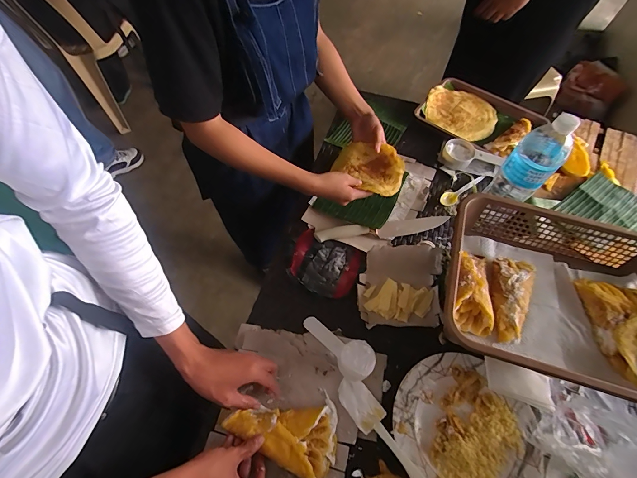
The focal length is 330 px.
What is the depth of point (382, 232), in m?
0.677
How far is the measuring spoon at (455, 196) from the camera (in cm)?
75.2
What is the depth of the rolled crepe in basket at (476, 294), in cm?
53.6
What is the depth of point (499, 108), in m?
0.826
